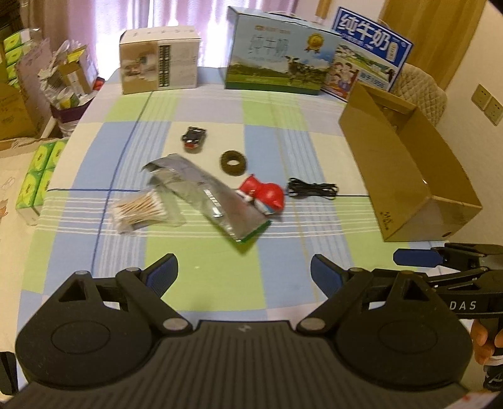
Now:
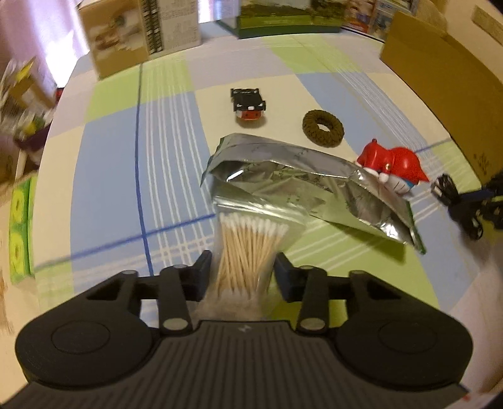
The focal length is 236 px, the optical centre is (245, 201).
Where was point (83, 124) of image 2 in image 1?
[102, 122]
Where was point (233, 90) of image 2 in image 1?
[190, 127]
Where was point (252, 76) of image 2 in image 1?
[212, 120]
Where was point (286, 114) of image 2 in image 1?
[217, 149]
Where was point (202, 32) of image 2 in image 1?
[202, 77]
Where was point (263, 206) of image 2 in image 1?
[169, 194]
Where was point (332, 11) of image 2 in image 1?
[310, 77]
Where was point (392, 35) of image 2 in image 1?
[350, 103]
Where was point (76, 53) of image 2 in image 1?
hidden
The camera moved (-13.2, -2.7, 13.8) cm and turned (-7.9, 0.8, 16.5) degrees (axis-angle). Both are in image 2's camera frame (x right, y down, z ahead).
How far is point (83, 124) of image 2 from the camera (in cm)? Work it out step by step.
Match in image 1: (102, 122)
Lens distortion: too large to triangulate
Depth ≈ 23.3 cm
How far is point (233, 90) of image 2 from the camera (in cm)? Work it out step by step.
Match in image 1: (190, 127)
Lens distortion: too large to triangulate
Depth ≈ 24.1 cm
